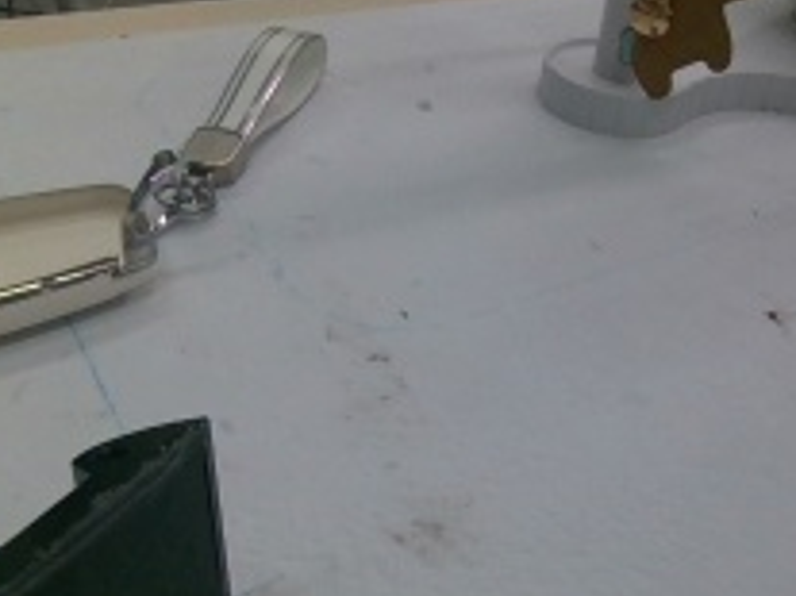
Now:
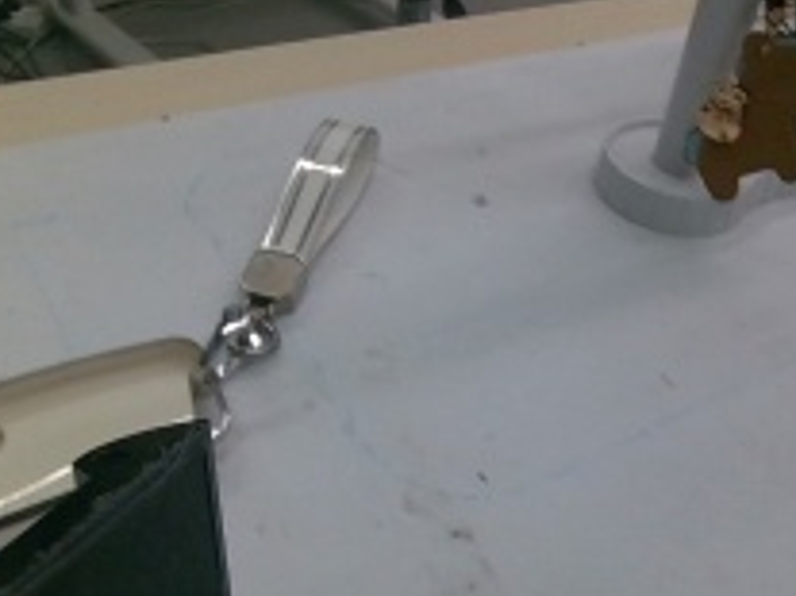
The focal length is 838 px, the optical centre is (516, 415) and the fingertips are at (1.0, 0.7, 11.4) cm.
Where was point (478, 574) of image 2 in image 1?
[393, 389]
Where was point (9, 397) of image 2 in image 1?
out of view
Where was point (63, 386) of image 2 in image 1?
out of view
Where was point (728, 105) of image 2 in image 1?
out of view
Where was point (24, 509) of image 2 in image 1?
out of view
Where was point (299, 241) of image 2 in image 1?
[241, 121]
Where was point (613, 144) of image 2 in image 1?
[555, 56]
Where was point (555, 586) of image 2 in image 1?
[468, 400]
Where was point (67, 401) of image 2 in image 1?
[0, 235]
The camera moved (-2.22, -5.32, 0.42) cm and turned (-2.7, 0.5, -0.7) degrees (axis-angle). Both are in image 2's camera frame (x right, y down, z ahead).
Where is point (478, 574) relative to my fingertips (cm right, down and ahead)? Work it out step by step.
In image 1: (393, 389)
Lens distortion: small
With the camera's turn undone = (393, 389) rotated by (2.7, -0.5, 0.7) degrees = (386, 348)
Disparity in y = 348 − 574 = -226 px
Pixels from centre = 348 − 415 = -67 px
Depth = (focal length × move down − pixels from centre × move ahead) ÷ disparity = (838 × (-5.32) − (-67) × 0.42) ÷ (-226) = (-4458.16 − (-28.14)) ÷ (-226) = -4430.02 ÷ (-226) = 19.6 cm
Right of the camera = (x − centre x) × depth ÷ focal length = (478 − 516) × 19.6 ÷ 838 = -0.9 cm
Down from the camera = (y − centre y) × depth ÷ focal length = (574 − 415) × 19.6 ÷ 838 = 3.7 cm
From the fingertips = (right, down, depth) − fingertips = (-0.9, 3.7, 19.6) − (1.0, 0.7, 11.4) = (-1.9, 3.0, 8.2) cm
Is that point where the fingertips would close? no
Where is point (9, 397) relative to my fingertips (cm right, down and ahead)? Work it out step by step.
In image 1: out of view, so can't triangulate
Depth ≈ 19.5 cm
Right of the camera = (x − centre x) × depth ÷ focal length = (9 − 516) × 19.5 ÷ 838 = -11.8 cm
Down from the camera = (y − centre y) × depth ÷ focal length = (397 − 415) × 19.5 ÷ 838 = -0.4 cm
From the fingertips = (right, down, depth) − fingertips = (-11.8, -0.4, 19.5) − (1.0, 0.7, 11.4) = (-12.8, -1.1, 8.1) cm
Is that point where the fingertips would close? no
